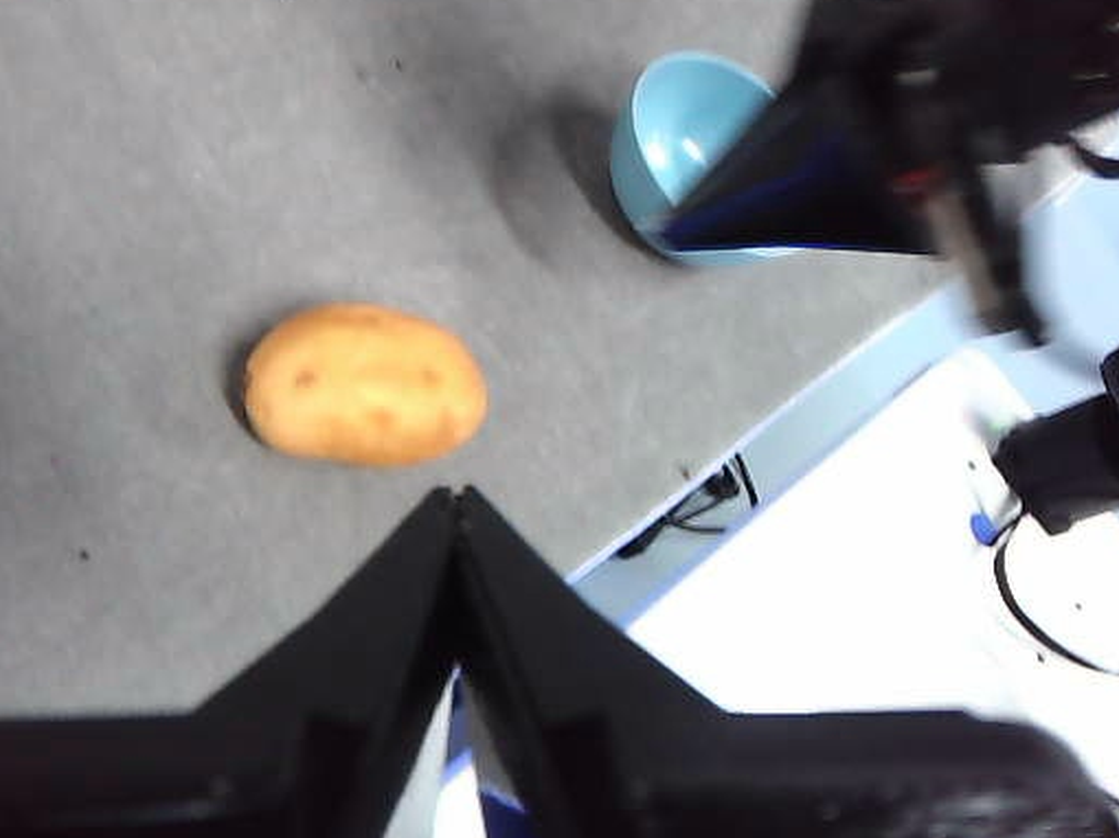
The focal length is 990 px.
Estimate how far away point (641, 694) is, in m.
0.080
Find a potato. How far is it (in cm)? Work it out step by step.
Location: (352, 382)
Edge pixels: (246, 383), (483, 383)
Size in pixels = 483 - 246 = 237 px
Real size ≈ 9.8 cm
Depth = focal length · real size / size in pixels = 990 · 9.8 / 237 = 40.9 cm
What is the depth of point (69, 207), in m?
0.401
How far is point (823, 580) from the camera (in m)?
0.481
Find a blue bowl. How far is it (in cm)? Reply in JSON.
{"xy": [692, 104], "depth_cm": 55.3}
